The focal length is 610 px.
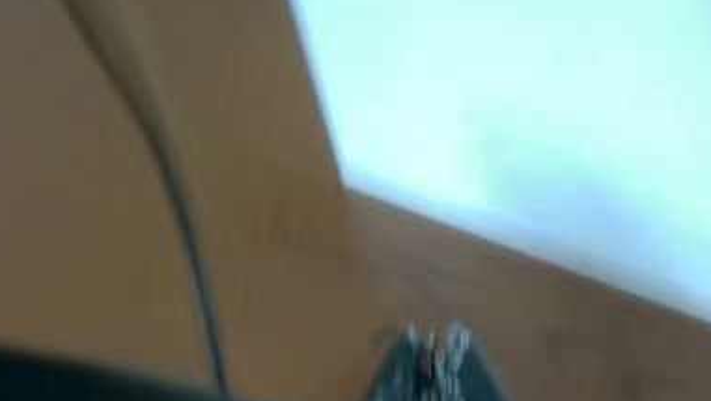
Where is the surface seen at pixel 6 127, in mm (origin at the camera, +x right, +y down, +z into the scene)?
(-401, -85, 742)

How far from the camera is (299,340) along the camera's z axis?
1.979 feet

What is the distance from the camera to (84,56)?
0.765m

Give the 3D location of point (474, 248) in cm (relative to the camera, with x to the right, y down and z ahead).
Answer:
(13.2, 5.3, 65.7)

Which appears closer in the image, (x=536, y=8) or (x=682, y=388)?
(x=682, y=388)

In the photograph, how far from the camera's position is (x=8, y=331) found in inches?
31.81

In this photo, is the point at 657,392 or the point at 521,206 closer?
the point at 657,392

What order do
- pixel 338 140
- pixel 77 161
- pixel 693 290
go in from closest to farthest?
pixel 693 290, pixel 77 161, pixel 338 140

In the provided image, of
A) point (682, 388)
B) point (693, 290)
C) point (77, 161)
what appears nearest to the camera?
point (682, 388)

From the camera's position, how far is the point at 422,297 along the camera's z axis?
1.997 ft

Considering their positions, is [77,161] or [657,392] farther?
[77,161]

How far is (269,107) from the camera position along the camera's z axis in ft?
2.998

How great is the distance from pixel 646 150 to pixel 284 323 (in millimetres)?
389

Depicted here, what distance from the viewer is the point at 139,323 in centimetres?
70.7

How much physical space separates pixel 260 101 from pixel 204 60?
0.101 metres

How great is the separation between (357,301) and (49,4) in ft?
1.622

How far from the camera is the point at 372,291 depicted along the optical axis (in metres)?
0.638

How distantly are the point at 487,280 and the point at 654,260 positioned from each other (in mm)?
160

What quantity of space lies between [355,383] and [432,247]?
204 mm

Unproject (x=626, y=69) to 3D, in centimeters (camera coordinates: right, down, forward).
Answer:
(22.9, -11.1, 48.7)

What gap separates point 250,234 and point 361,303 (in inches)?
9.91

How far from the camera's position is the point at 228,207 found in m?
0.919

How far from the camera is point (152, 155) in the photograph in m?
0.842
